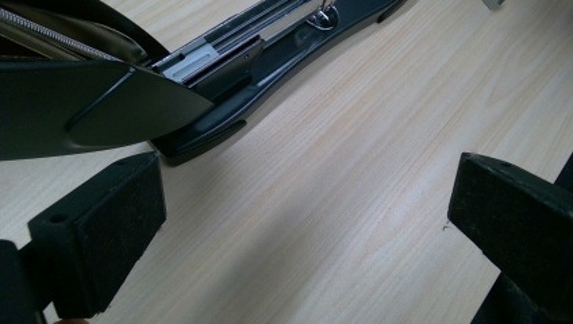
What distance is point x=495, y=292 from the camera at (cm)? Number only.
Answer:
17
Can you measure point x=346, y=39 to point x=533, y=50 (cm)? Number only.
Answer:
15
I need the actual distance from point x=10, y=204 to point x=495, y=292, not the on-screen one. Report lengths in cm. Number only.
Answer:
28
distance from point x=473, y=177 to point x=489, y=299 (cm)? Number only.
Answer:
14
Which one's nearer, point x=473, y=177 or point x=346, y=39?
Answer:
point x=473, y=177
